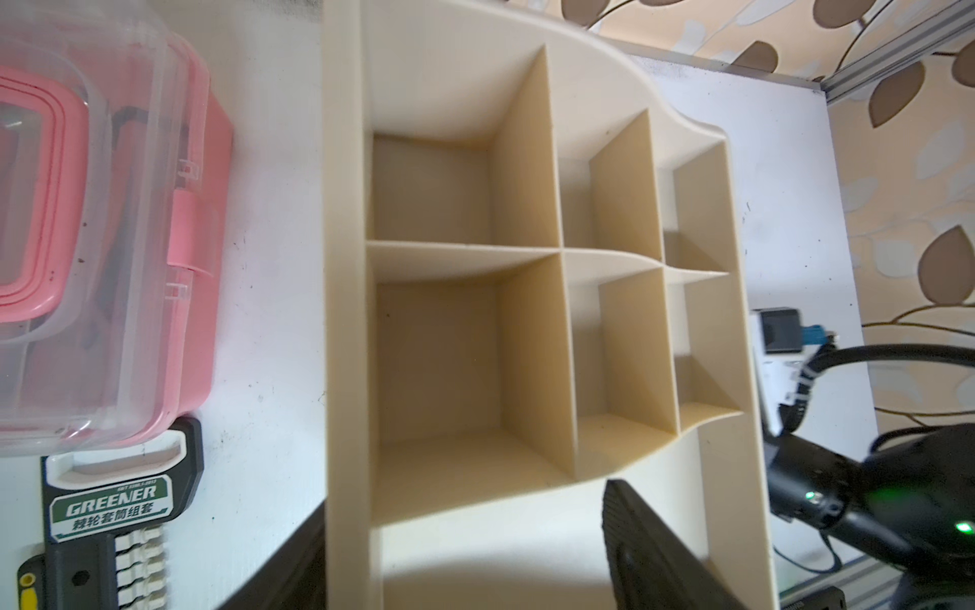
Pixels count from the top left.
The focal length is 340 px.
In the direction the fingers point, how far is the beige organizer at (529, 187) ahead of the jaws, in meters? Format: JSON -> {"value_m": 0.062}
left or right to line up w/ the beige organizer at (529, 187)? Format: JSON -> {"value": "right"}
